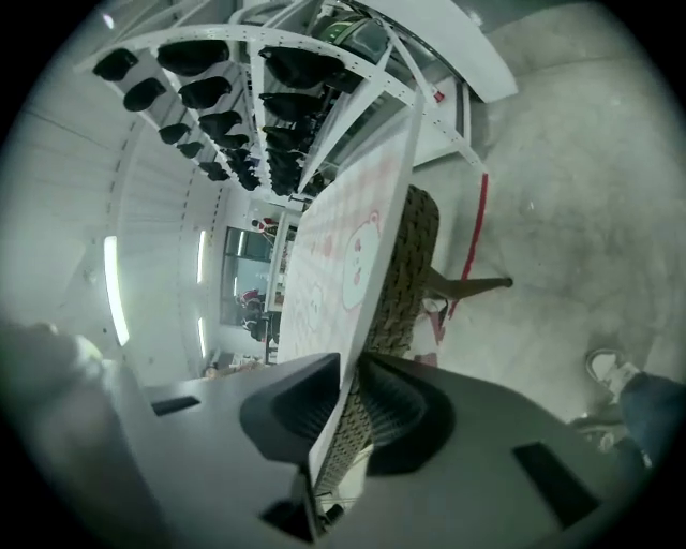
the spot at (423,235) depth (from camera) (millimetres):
128
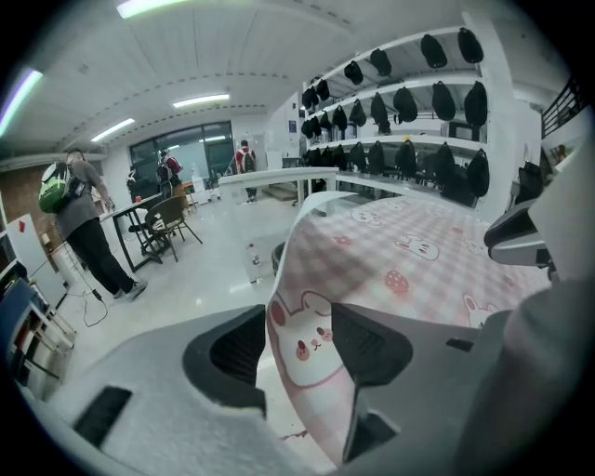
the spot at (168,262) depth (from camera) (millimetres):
1296
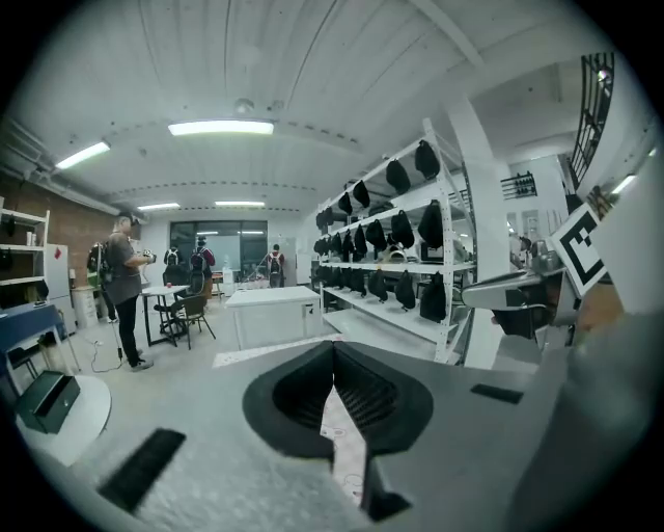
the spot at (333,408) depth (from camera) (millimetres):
359
